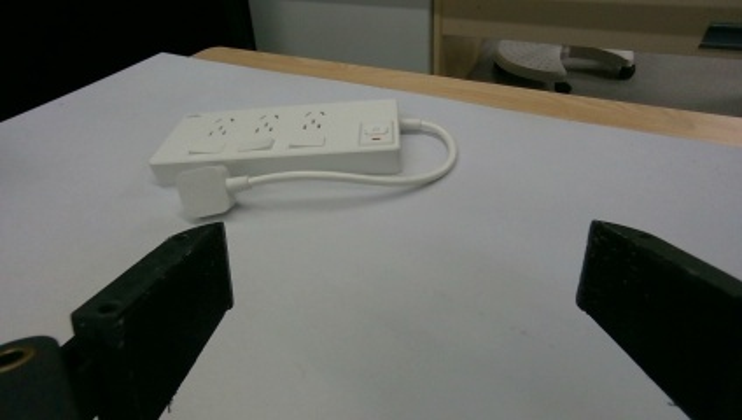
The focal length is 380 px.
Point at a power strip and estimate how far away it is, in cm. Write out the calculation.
Position in the image: (338, 137)
Endpoints: (159, 148), (400, 136)
Size in pixels = √((400 - 159)² + (148 - 136)²) = 241 px
Real size ≈ 21.3 cm
Distance = focal length × real size / size in pixels = 380 × 21.3 / 241 = 33.6 cm
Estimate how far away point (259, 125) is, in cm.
34.8
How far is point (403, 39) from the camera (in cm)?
147.9
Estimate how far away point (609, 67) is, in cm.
174.9
